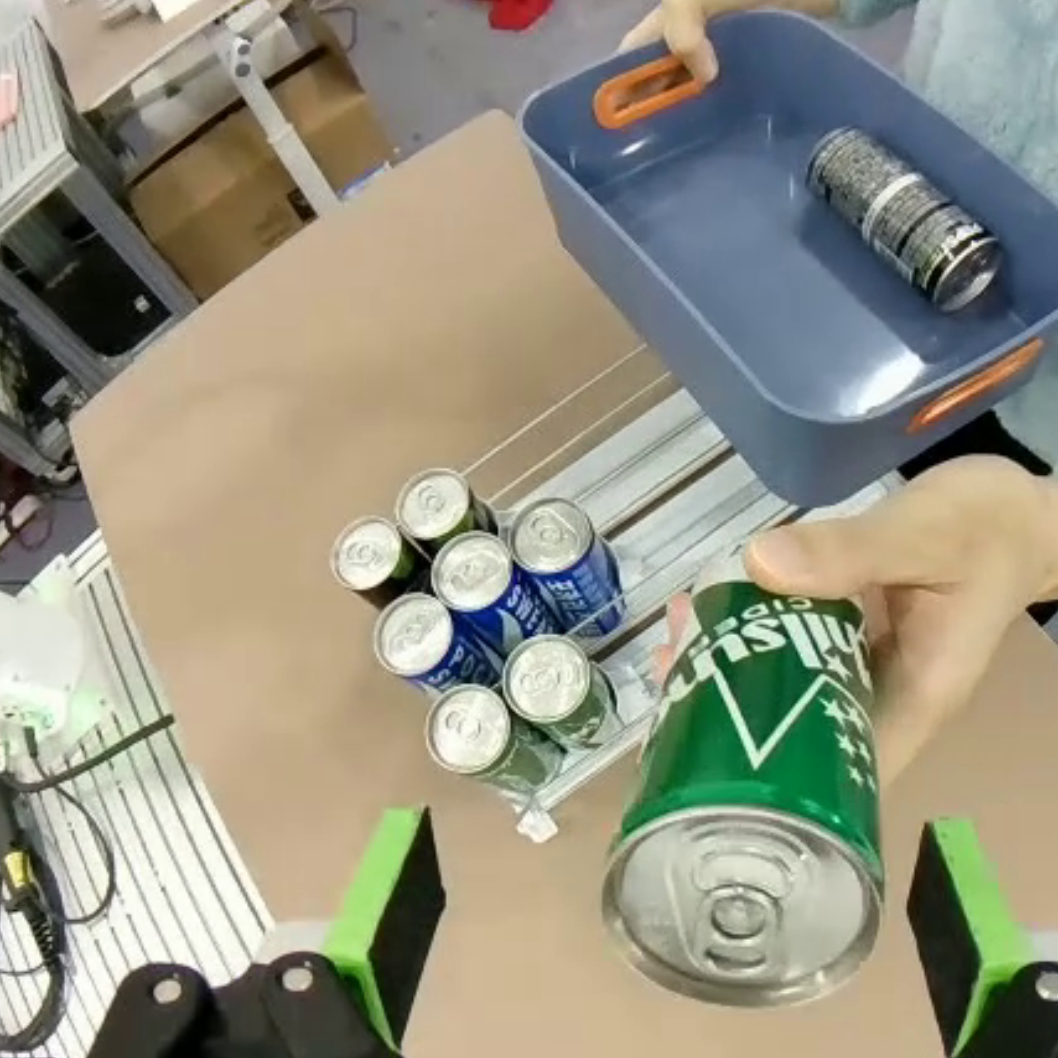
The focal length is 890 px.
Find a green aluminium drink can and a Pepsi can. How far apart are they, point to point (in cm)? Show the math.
Green aluminium drink can: at (742, 898), depth ≈ 15.8 cm
Pepsi can: at (476, 578), depth ≈ 53.3 cm
Gap across the image ≈ 13.9 cm
Depth gap = 53.3 − 15.8 = 37.5 cm
Distance = √(gap across the image² + depth gap²) = √(13.9² + 37.5²) = 40.0 cm
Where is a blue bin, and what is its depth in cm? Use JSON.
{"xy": [806, 348], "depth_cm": 47.2}
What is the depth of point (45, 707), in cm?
81.9
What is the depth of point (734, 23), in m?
0.47
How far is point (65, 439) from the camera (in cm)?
180.0
